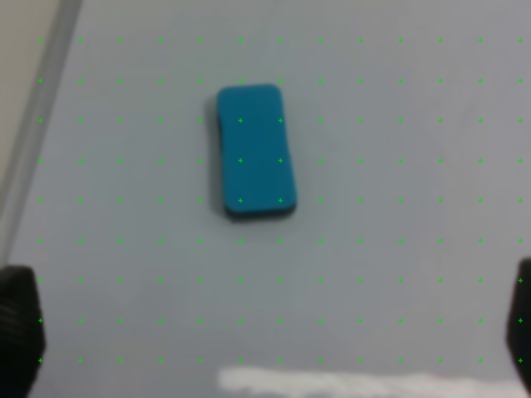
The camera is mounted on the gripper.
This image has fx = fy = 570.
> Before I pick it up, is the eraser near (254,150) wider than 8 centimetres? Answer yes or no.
no
